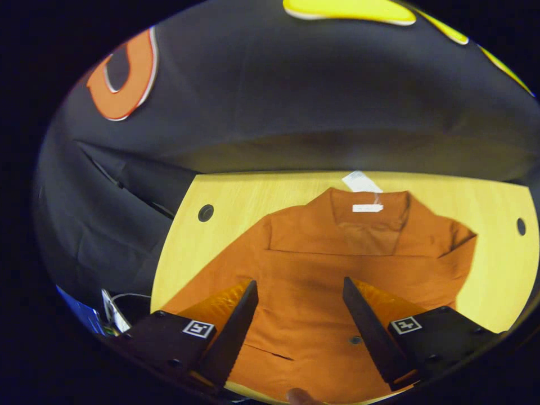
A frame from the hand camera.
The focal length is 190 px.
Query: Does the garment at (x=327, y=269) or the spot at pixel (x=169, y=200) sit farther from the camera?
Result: The spot at pixel (x=169, y=200) is further.
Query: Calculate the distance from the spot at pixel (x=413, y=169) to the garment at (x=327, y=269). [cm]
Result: Somewhere around 30.3 cm.
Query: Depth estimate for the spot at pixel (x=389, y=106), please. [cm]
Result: 15.1 cm.
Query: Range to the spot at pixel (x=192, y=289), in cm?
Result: I'd say 35.2 cm.
